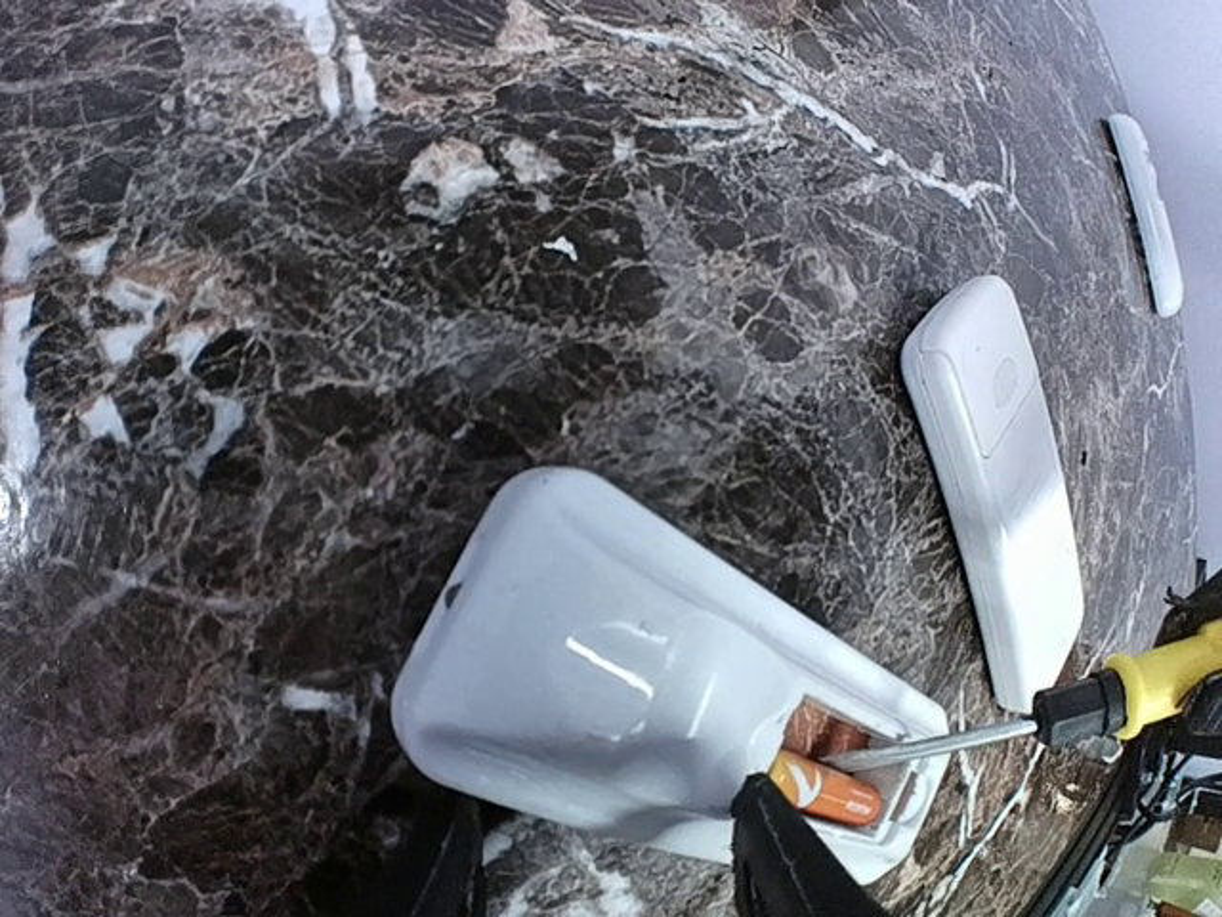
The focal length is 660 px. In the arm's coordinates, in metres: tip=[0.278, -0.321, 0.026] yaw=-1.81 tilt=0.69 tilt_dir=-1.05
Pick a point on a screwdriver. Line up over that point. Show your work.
Screwdriver: pixel (1142, 688)
Going straight down, the gripper lands at: (610, 808)
Offset right in the image ≈ 0.094 m
Offset up in the image ≈ 0.006 m
Image right, in the arm's axes = (cos(yaw), sin(yaw)) = (cos(-1.81), sin(-1.81)) = (-0.237, -0.972)
Image up, in the arm's axes = (-sin(yaw), cos(yaw)) = (0.972, -0.237)
Move = offset right × image right + offset up × image up = 0.094 × (-0.237, -0.972) + 0.006 × (0.972, -0.237) = (-0.016, -0.093) m
Goal = tip + move = (0.278, -0.321) + (-0.016, -0.093) = (0.262, -0.414) m
Length of the move = √((-0.016)² + (-0.093)²) = 0.094 m
Lined up before the move (within 0.02 m)? 0.094 ≥ 0.02, so no
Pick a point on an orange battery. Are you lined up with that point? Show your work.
Orange battery: pixel (821, 791)
Going straight down, the gripper lands at: (610, 808)
Offset right in the image ≈ 0.043 m
Offset up in the image ≈ -0.009 m, ignoring height (the point only appears above the landing spot because of the viewpoint)
Image right, in the arm's axes = (cos(yaw), sin(yaw)) = (cos(-1.81), sin(-1.81)) = (-0.237, -0.972)
Image up, in the arm's axes = (-sin(yaw), cos(yaw)) = (0.972, -0.237)
Move = offset right × image right + offset up × image up = 0.043 × (-0.237, -0.972) + (-0.009) × (0.972, -0.237) = (-0.019, -0.040) m
Goal = tip + move = (0.278, -0.321) + (-0.019, -0.040) = (0.259, -0.361) m
Length of the move = √((-0.019)² + (-0.040)²) = 0.044 m
Lined up (within 0.02 m)? 0.044 ≥ 0.02, so no
